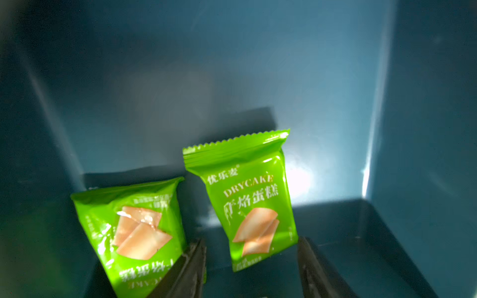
tool-frame move to the green packet at x=130, y=217 - 7.4cm left, 0.3cm up, 1.4cm forward
